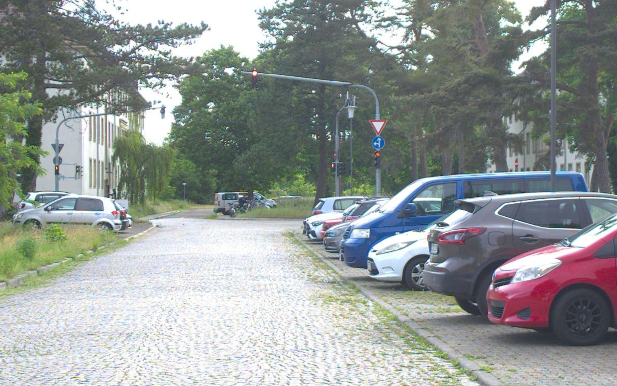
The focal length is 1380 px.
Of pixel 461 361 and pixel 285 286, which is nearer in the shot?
pixel 461 361

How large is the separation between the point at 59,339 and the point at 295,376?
3821 millimetres

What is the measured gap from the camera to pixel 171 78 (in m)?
67.6

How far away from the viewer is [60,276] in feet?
88.6

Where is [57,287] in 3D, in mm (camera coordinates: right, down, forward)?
(-4224, 1590, 23244)

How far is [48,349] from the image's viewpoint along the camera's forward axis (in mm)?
13777

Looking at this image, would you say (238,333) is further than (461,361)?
Yes

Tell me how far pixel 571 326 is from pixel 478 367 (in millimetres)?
1770

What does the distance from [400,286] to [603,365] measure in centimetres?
1128

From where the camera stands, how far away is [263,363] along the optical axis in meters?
12.5

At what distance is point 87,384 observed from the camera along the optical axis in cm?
1099

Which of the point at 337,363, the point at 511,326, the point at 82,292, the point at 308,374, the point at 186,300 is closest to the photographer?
the point at 308,374

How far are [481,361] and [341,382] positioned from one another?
2106 mm

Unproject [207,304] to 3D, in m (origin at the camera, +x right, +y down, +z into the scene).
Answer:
(-1.38, 1.51, 18.89)

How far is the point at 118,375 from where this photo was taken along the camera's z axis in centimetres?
1155

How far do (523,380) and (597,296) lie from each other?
108 inches

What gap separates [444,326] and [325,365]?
4.60m

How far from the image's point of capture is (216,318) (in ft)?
55.1

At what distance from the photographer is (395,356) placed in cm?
1345

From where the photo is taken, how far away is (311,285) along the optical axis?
79.2ft

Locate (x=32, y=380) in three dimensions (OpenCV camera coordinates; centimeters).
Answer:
(-227, 153, 1133)

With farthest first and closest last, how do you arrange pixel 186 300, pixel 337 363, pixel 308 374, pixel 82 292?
pixel 82 292 → pixel 186 300 → pixel 337 363 → pixel 308 374

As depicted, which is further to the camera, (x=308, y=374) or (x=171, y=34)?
(x=171, y=34)
